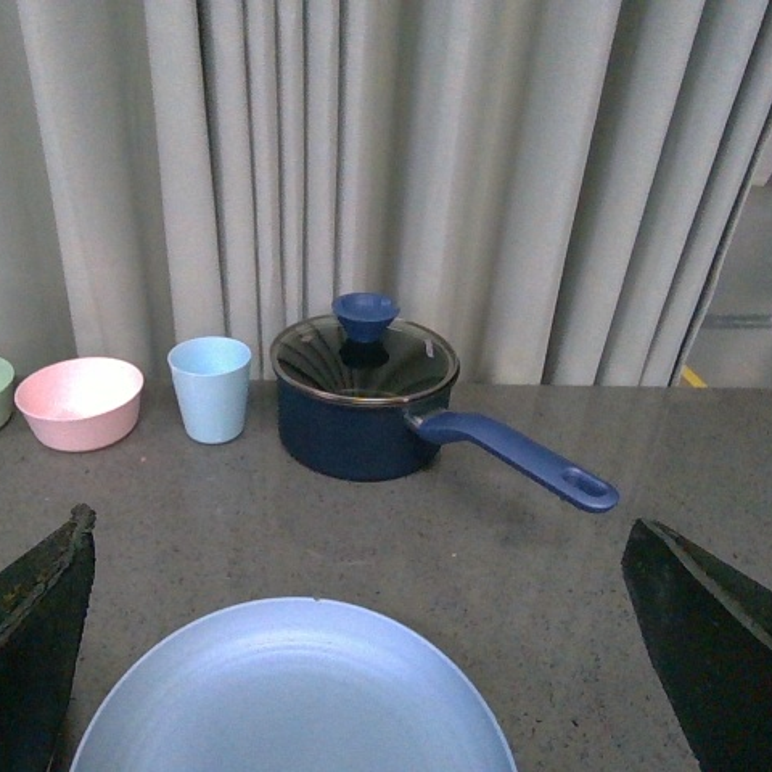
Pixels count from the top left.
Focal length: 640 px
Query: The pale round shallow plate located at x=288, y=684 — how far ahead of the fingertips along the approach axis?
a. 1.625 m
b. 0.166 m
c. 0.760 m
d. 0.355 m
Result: b.
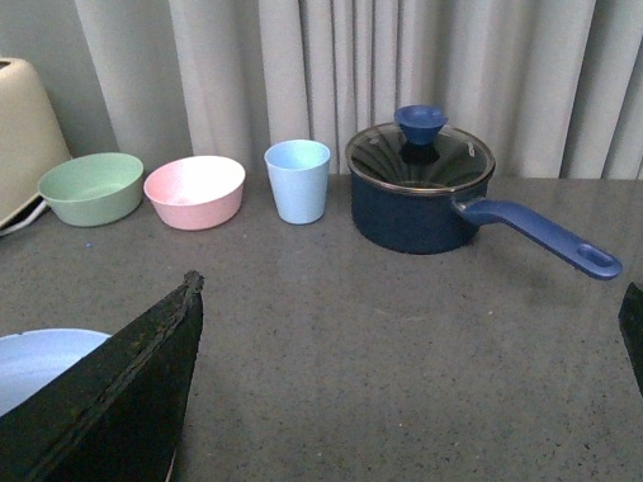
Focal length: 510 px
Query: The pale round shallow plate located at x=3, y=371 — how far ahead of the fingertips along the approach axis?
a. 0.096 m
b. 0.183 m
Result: b.
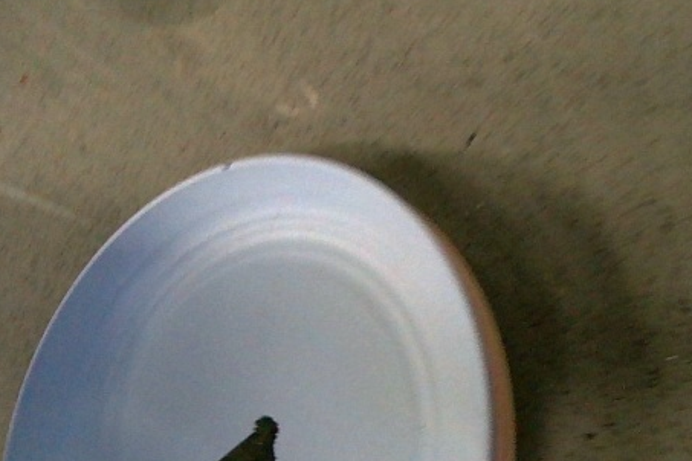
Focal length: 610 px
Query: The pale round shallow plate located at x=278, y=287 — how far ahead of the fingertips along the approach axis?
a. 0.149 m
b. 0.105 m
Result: a.
